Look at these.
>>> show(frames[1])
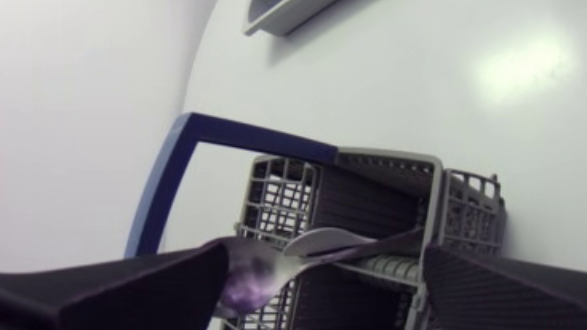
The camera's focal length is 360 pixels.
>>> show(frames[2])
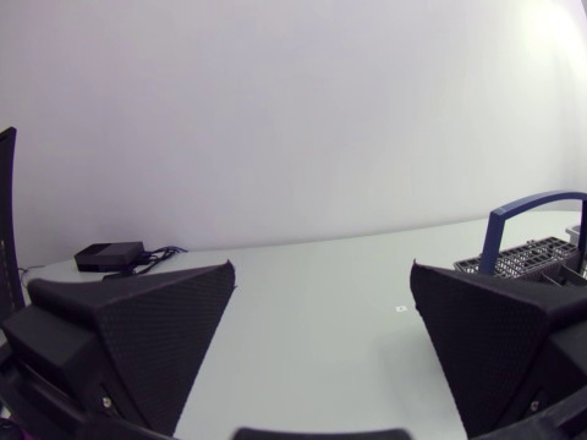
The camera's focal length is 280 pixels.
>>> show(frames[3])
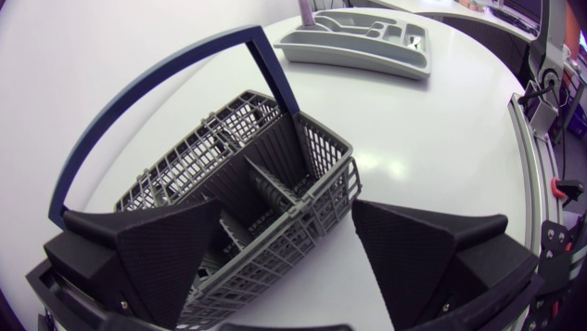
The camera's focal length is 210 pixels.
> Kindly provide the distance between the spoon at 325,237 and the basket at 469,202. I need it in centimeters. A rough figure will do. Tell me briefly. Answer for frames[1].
About 8 cm, straight-line.
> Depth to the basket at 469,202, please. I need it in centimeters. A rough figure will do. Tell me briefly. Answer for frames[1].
I'd estimate 17 cm.
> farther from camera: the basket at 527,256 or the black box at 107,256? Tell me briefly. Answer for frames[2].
The more distant is the black box.
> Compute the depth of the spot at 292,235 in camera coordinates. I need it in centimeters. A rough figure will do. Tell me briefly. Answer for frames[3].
It's about 15 cm away.
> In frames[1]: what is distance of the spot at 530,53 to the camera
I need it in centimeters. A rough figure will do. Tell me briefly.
About 23 cm.
